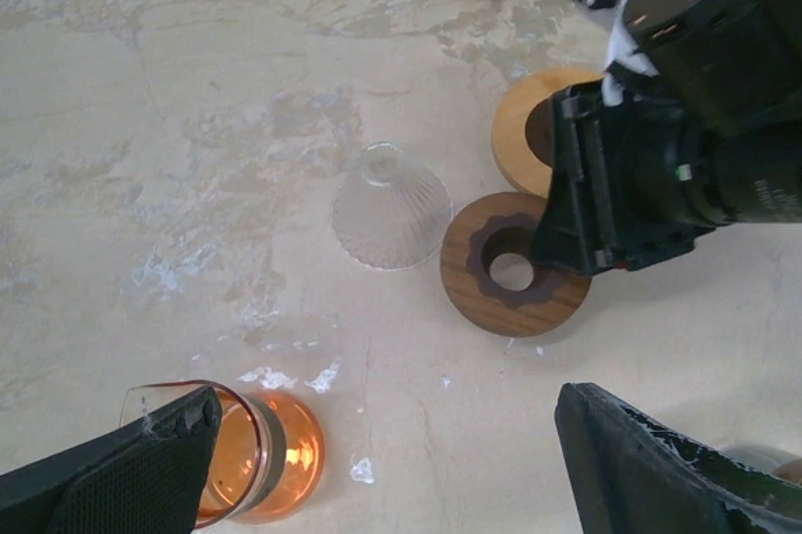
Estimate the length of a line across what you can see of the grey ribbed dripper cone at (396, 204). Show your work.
Actual size: about 9.0 cm
Edge pixels: (362, 261), (421, 166)
Size in pixels = sqrt((421 - 362)^2 + (261 - 166)^2) = 112 px
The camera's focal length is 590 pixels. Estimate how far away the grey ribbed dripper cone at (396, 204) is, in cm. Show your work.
Distance = focal length * actual size / size in pixels = 590 * 9.0 / 112 = 47.4 cm
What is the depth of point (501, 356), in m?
0.425
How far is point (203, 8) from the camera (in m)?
0.509
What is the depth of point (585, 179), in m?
0.307
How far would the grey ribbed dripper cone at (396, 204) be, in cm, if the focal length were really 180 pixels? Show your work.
Distance = focal length * actual size / size in pixels = 180 * 9.0 / 112 = 14.5 cm
